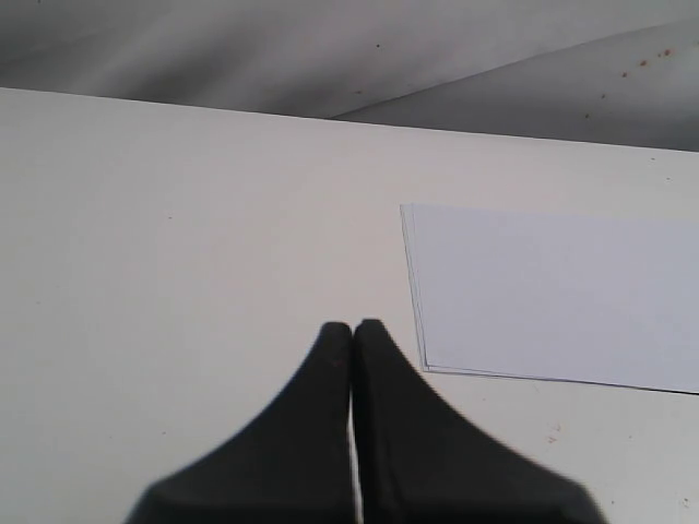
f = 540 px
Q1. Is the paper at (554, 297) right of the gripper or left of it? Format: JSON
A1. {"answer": "right"}

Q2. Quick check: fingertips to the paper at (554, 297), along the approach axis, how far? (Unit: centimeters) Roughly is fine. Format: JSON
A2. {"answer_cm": 28}

